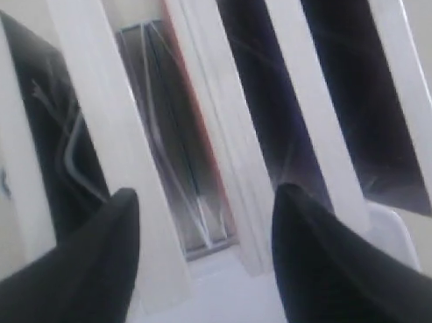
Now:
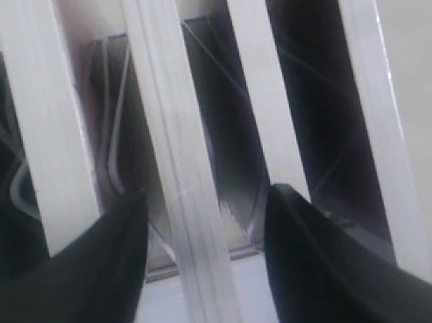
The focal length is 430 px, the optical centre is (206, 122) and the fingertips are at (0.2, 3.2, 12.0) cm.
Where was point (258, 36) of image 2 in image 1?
[292, 16]
